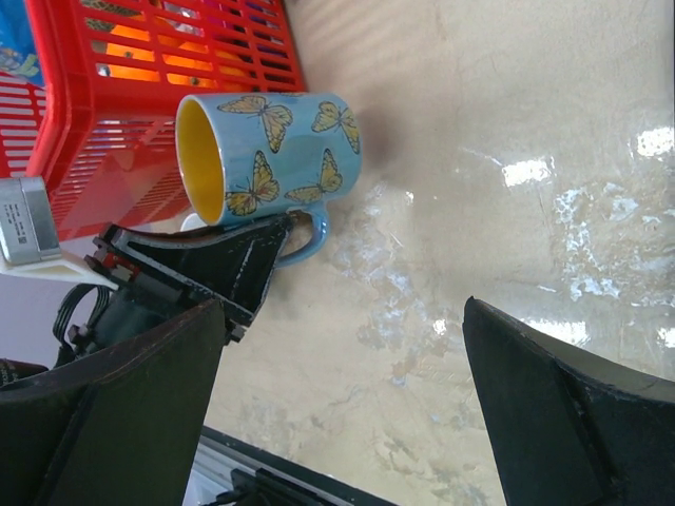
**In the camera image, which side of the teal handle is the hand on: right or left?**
right

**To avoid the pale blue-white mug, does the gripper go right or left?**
right

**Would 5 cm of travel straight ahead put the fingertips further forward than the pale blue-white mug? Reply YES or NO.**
NO

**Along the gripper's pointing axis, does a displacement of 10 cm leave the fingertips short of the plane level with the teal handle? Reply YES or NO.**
YES

